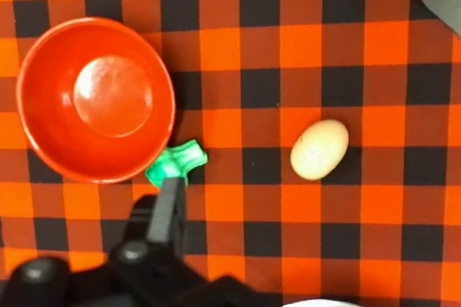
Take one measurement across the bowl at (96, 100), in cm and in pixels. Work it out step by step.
Physical size ~ 16.1 cm
Edge pixels: (72, 20), (119, 181)
Size in pixels = sqrt((119 - 72)**2 + (181 - 20)**2) = 168 px
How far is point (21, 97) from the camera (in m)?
0.530
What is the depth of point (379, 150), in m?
0.530
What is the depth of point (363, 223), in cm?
54.4
